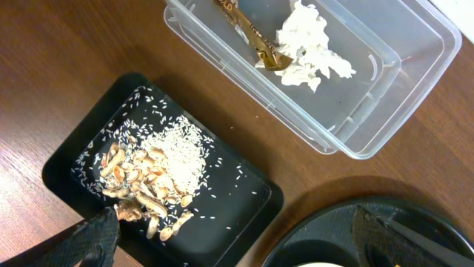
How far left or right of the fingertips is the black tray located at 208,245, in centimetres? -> Estimate: 4.2 cm left.
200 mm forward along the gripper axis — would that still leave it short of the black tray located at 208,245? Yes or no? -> no
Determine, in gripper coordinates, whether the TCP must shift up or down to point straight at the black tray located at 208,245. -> Shift down.
